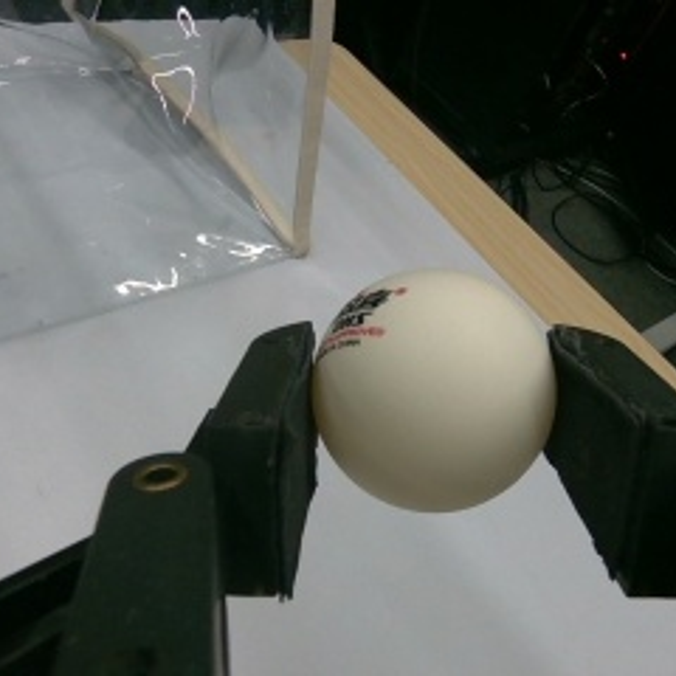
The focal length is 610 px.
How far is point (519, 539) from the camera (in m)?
0.298
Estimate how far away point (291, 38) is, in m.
0.312
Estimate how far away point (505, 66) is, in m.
1.530
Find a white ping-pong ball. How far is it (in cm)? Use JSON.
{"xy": [435, 384], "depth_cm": 8.5}
